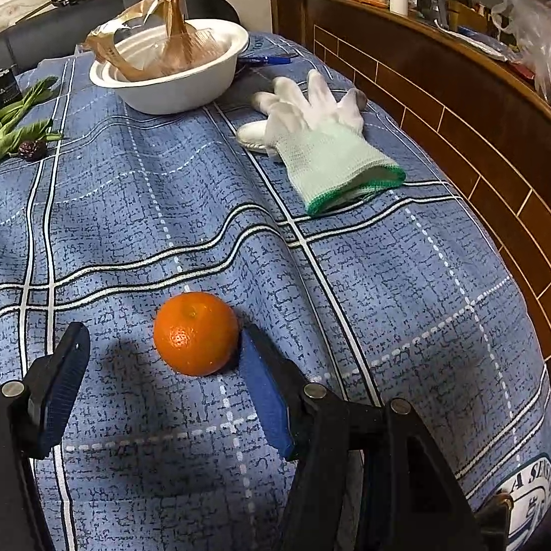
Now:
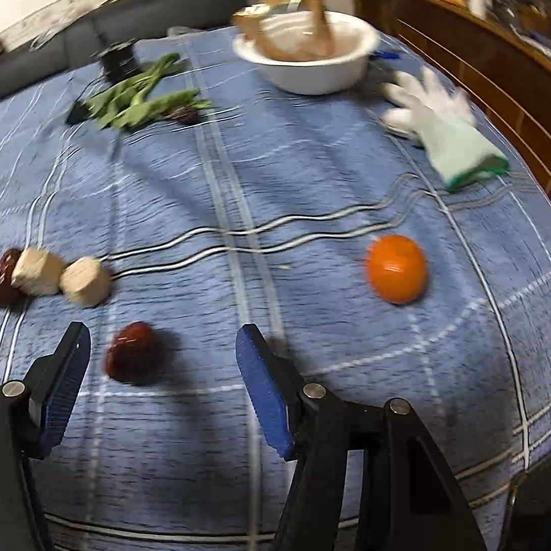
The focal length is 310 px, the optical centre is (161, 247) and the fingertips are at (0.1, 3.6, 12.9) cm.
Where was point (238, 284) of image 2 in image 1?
[21, 347]
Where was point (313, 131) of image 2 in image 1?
[153, 158]
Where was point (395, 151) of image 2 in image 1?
[239, 174]
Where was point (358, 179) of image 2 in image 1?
[188, 213]
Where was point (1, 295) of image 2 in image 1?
out of view
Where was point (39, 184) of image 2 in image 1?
out of view
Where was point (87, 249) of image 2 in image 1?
out of view
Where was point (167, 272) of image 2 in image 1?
out of view
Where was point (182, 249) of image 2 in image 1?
out of view
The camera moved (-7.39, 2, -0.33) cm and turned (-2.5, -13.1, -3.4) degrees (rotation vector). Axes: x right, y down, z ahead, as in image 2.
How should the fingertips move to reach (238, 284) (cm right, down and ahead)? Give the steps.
Same point in image 1: (21, 347)
Lens distortion: too large to triangulate
Depth by eye ≈ 15.2 cm
Right of the camera = (x - centre x) × depth / focal length = (238 - 161) × 15.2 / 310 = 3.8 cm
Down from the camera = (y - centre y) × depth / focal length = (284 - 247) × 15.2 / 310 = 1.8 cm
From the fingertips = (right, down, depth) - fingertips = (3.8, 1.8, 15.2) - (0.1, 3.6, 12.9) = (3.7, -1.8, 2.3) cm
Would the fingertips close on that exact spot? no
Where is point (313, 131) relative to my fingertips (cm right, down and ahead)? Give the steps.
Same point in image 1: (153, 158)
Lens distortion: too large to triangulate
Depth by eye ≈ 20.8 cm
Right of the camera ≈ 11.9 cm
Down from the camera ≈ -9.1 cm
From the fingertips = (right, down, depth) - fingertips = (11.9, -9.1, 20.8) - (0.1, 3.6, 12.9) = (11.8, -12.7, 7.9) cm
Would the fingertips close on that exact spot? no
